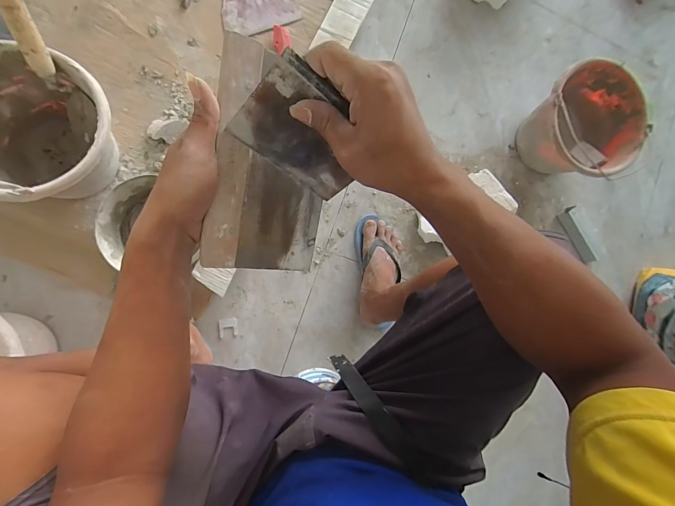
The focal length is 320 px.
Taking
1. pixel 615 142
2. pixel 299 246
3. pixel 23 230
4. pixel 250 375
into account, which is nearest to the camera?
pixel 299 246

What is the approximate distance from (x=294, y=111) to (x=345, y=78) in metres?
0.053

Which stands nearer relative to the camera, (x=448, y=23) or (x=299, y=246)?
(x=299, y=246)

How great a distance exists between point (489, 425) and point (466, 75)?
2.583ft

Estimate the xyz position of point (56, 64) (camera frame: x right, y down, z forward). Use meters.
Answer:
(-0.436, -0.293, 0.500)

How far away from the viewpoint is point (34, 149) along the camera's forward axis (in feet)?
2.019

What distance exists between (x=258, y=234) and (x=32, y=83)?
1.861ft

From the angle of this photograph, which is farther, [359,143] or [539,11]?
[539,11]

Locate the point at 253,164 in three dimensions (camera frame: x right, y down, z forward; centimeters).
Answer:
(-7.8, -8.2, 29.9)

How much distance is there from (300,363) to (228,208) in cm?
51.9

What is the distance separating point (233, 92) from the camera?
0.879ft

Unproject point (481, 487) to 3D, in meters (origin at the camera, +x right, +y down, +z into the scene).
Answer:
(0.361, 0.586, 0.807)

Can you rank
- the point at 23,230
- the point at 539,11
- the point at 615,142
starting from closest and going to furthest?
1. the point at 23,230
2. the point at 615,142
3. the point at 539,11

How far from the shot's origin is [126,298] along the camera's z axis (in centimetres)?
26.5

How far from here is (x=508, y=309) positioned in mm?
268

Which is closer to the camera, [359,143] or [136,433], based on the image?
[359,143]

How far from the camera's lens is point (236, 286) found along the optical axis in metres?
0.710

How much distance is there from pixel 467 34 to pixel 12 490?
1084 mm

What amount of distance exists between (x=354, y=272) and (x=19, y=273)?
2.255ft

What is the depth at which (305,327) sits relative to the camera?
0.727 metres

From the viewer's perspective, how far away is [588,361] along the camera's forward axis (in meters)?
0.271

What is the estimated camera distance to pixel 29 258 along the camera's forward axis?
643 mm

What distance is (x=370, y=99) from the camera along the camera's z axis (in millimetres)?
214
